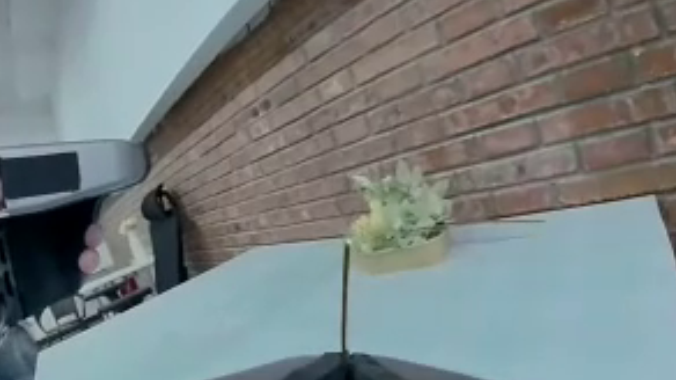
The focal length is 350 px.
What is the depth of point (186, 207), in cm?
164.7
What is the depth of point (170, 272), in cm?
154.6
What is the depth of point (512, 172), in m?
0.62
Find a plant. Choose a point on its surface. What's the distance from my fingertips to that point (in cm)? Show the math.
Where the fingertips would meet: at (334, 343), depth: about 10.7 cm
Plant: at (403, 205), depth: about 60.0 cm
Ahead = object depth - fingertip depth = 60.0 - 10.7 = 49.3 cm
Right of the fingertips: about 9.0 cm
Down from the fingertips: about -0.7 cm
Total distance = sqrt(ahead^2 + right^2 + down^2) = sqrt(49.3^2 + 9.0^2 + (-0.7)^2) = 50.1 cm
